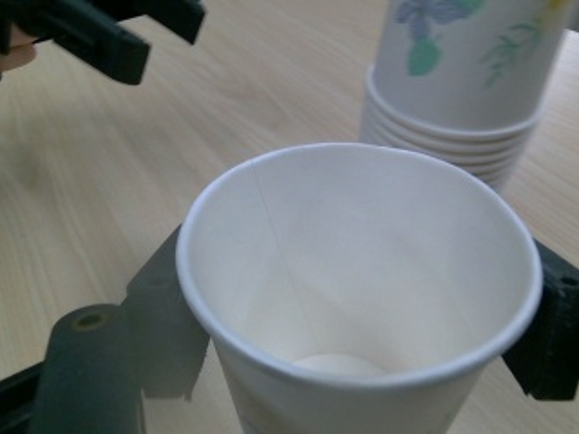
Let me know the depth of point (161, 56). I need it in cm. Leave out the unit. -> 40.4
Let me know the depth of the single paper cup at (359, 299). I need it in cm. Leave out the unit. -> 10.7
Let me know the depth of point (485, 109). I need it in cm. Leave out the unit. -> 13.4
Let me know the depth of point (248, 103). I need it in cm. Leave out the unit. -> 33.8
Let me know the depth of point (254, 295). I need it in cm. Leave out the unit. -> 10.0
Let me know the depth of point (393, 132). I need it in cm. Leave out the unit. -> 15.4
